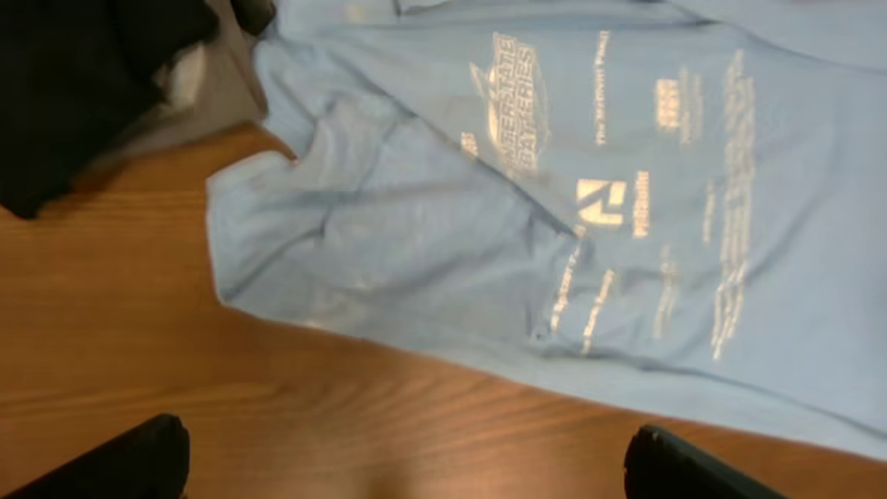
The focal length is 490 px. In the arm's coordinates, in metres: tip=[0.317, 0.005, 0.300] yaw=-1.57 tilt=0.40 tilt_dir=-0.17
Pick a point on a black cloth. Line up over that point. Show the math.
Black cloth: at (45, 64)
Spot straight below the gripper: (384, 287)
Offset right in the picture ≈ -0.205 m
Offset up in the picture ≈ 0.143 m
Picture right, in the arm's axes = (cos(yaw), sin(yaw)) = (cos(-1.57), sin(-1.57)) = (0.001, -1.000)
Picture up, in the arm's axes = (-sin(yaw), cos(yaw)) = (1.000, 0.001)
Move = offset right × picture right + offset up × picture up = -0.205 × (0.001, -1.000) + 0.143 × (1.000, 0.001) = (0.143, 0.205) m
New position = tip + move = (0.317, 0.005) + (0.143, 0.205) = (0.460, 0.210) m
Distance to move = √(0.143² + 0.205²) = 0.250 m
Lined up to begin with (within 0.02 m)? 0.250 ≥ 0.02, so no
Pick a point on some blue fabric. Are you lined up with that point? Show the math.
Blue fabric: at (569, 211)
Spot straight below the gripper: (384, 287)
Offset right in the picture ≈ 0.158 m
Offset up in the picture ≈ 0.065 m
Picture right, in the arm's axes = (cos(yaw), sin(yaw)) = (cos(-1.57), sin(-1.57)) = (0.001, -1.000)
Picture up, in the arm's axes = (-sin(yaw), cos(yaw)) = (1.000, 0.001)
Move = offset right × picture right + offset up × picture up = 0.158 × (0.001, -1.000) + 0.065 × (1.000, 0.001) = (0.065, -0.158) m
New position = tip + move = (0.317, 0.005) + (0.065, -0.158) = (0.382, -0.153) m
Distance to move = √(0.065² + (-0.158)²) = 0.171 m
Lined up (within 0.02 m)? 0.171 ≥ 0.02, so no
